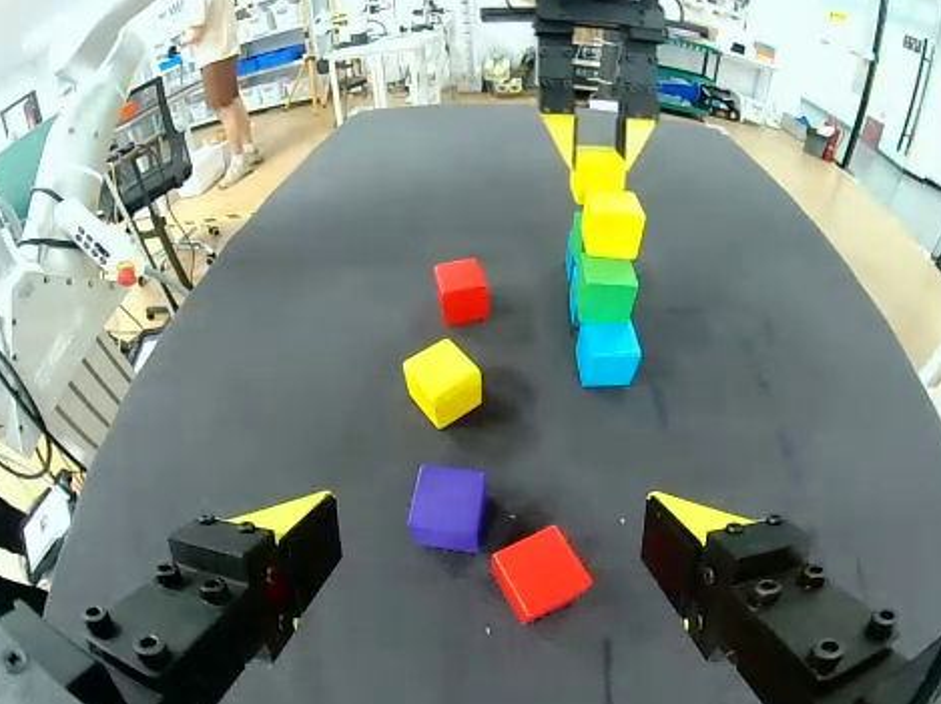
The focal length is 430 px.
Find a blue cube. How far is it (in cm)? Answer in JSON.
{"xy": [606, 354], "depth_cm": 23.0}
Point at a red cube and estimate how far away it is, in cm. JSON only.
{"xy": [460, 279], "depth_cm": 27.0}
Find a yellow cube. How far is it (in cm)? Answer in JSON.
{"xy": [442, 380], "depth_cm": 21.4}
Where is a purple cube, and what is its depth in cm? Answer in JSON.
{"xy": [446, 510], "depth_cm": 16.7}
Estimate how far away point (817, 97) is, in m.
3.271
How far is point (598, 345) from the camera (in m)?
0.233
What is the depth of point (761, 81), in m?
3.422
